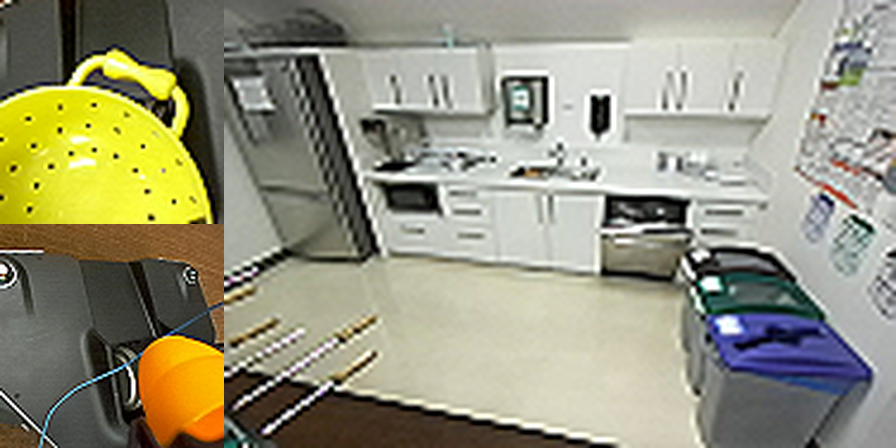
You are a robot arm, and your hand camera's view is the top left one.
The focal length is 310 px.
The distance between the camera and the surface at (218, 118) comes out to 38 cm.
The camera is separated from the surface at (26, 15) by 58 cm.
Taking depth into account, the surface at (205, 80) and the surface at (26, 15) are 36 cm apart.
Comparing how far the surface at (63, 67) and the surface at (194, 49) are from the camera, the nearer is the surface at (194, 49).
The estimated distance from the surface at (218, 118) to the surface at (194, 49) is 10 cm.
